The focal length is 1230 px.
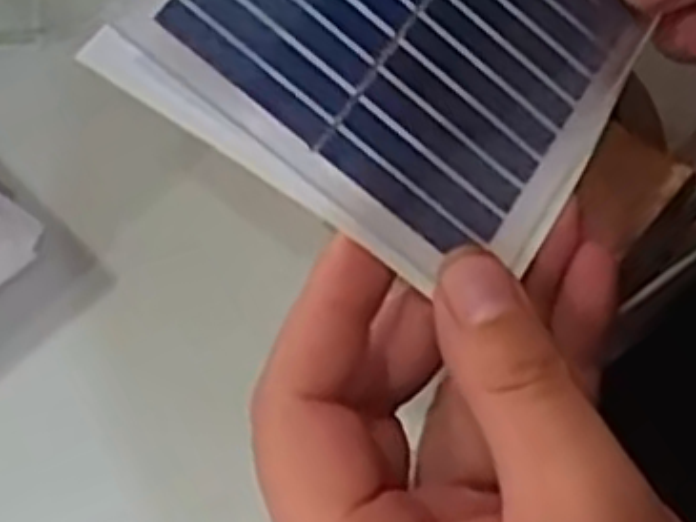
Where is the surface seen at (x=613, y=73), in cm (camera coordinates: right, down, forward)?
(5.8, -4.1, 26.6)

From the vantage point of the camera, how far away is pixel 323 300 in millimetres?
234

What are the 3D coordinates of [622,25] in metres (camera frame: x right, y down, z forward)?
(0.061, -0.053, 0.268)

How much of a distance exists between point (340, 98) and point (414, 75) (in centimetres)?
1.8

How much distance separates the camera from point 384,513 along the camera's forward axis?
22.1 centimetres

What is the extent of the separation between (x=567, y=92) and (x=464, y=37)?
2.6 centimetres

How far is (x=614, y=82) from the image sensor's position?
0.873 feet

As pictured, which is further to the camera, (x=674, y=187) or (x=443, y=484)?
(x=674, y=187)

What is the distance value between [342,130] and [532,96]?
0.045m

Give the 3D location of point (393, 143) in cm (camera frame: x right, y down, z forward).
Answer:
(0.9, -2.3, 24.5)

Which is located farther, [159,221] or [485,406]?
[159,221]

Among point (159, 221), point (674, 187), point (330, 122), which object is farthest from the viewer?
point (159, 221)

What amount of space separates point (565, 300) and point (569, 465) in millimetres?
49

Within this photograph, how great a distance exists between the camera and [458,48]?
254mm

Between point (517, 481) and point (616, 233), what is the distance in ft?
0.323

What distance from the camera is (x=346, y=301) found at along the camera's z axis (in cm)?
23.4

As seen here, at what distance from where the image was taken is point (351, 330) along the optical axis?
233mm

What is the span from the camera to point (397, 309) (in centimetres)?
24.8

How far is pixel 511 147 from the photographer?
25.4 cm

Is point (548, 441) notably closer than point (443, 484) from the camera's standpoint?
Yes

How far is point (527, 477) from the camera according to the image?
21.8 cm

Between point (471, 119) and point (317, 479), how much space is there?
0.267ft

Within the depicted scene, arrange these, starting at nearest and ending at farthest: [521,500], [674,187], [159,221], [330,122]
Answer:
[521,500], [330,122], [674,187], [159,221]
